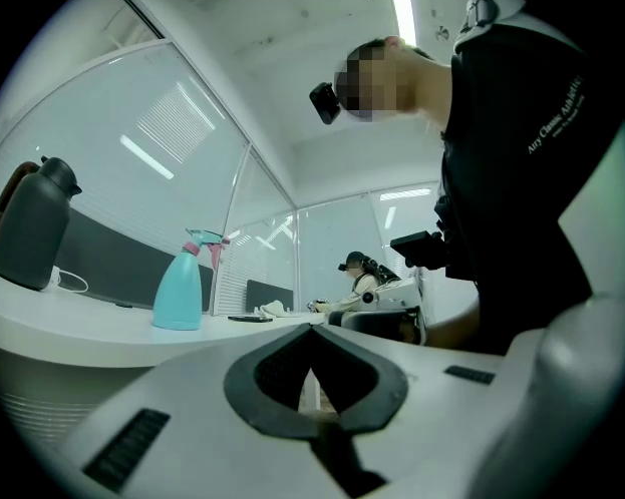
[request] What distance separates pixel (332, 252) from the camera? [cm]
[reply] 199.2
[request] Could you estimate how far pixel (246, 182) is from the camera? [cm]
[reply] 126.0
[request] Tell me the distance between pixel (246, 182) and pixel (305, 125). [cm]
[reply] 202.9
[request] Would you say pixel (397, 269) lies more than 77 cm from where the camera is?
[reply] Yep
